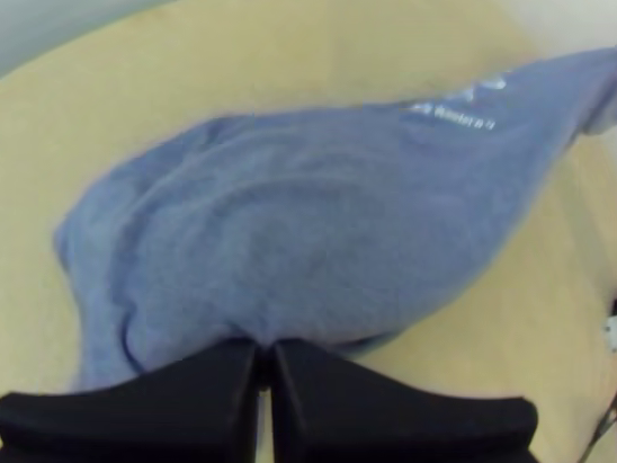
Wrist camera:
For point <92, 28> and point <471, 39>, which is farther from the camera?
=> That would be point <471, 39>.
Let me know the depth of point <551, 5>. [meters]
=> Point <551, 5> sits about 0.771 meters away.
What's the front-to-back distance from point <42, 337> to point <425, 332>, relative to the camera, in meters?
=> The gap is 0.096 meters.
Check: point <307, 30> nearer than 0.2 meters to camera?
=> No
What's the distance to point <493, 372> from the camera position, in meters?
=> Close to 0.350 meters.
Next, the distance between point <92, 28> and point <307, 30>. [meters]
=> roughly 0.309 meters
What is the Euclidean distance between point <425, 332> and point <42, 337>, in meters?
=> Just about 0.330 meters.
